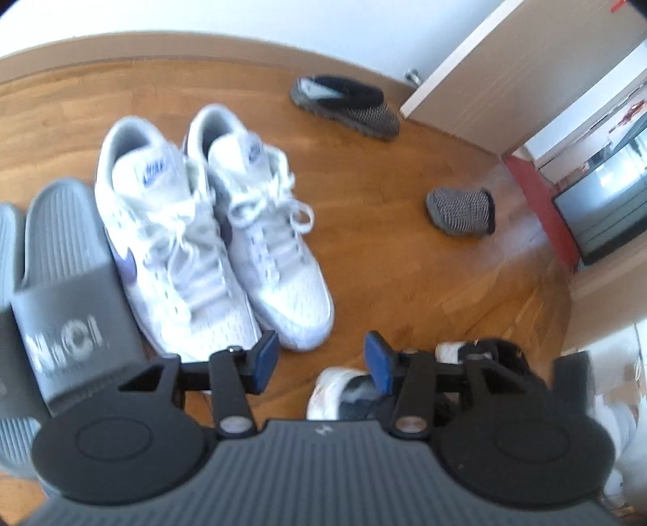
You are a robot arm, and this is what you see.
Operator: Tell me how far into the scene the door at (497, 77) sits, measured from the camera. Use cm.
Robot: 60.0 cm
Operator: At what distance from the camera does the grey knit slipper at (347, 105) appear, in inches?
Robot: 19.1 in
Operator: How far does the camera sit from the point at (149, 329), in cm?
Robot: 20.3 cm
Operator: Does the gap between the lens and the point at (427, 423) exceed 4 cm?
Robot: yes
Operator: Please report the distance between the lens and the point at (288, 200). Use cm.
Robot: 25.9 cm
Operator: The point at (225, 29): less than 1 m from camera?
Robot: yes
